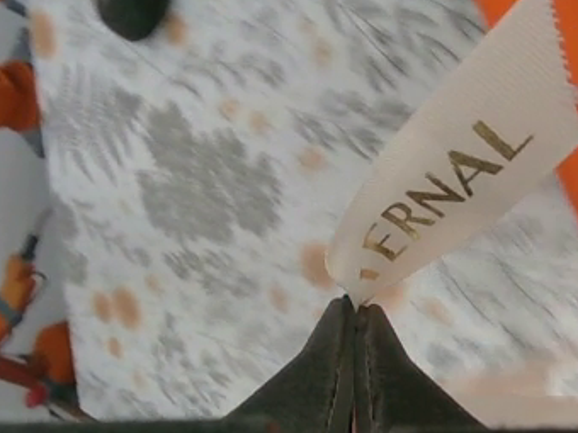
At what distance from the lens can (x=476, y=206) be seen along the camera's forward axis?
11.9cm

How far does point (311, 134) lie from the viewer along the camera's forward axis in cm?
39.9

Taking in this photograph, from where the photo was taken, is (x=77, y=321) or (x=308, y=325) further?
(x=77, y=321)

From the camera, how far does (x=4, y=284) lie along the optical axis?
27.65 inches

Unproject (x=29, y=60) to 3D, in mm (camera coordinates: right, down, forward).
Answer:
(-247, -150, 675)

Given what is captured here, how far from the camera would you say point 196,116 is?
46.9cm

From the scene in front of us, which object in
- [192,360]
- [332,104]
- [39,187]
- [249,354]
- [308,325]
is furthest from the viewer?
[39,187]

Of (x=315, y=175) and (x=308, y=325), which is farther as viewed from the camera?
(x=308, y=325)

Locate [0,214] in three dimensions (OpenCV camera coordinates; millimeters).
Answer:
(-279, -1, 686)

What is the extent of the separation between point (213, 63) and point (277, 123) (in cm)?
6.6

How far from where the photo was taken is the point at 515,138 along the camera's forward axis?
0.353 feet

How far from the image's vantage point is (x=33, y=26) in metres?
0.589

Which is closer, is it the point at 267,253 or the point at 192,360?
the point at 267,253

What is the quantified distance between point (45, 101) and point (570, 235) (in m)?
0.471

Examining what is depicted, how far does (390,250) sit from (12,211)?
636 mm

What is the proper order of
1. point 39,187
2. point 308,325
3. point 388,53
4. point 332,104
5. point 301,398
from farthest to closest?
point 39,187 → point 308,325 → point 332,104 → point 388,53 → point 301,398

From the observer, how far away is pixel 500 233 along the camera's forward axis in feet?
1.069

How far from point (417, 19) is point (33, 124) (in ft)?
1.566

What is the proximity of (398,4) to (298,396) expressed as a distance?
286 mm

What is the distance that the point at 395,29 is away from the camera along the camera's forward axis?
342mm

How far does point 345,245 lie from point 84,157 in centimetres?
49.0

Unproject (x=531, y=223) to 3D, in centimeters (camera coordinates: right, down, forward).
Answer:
(11.7, 0.3, 31.3)

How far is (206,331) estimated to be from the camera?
522mm
